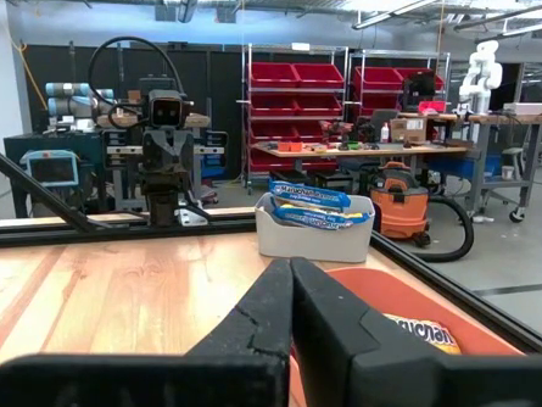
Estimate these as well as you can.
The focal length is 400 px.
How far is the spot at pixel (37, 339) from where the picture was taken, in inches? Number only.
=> 16.2
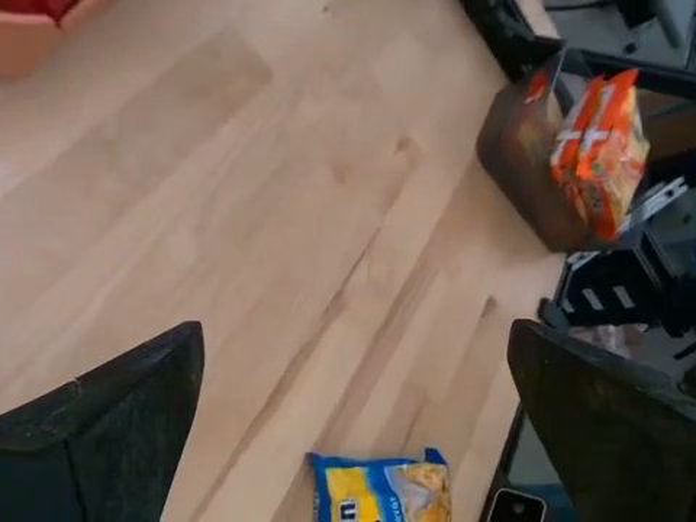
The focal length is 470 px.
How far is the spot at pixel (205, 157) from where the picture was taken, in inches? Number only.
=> 11.8
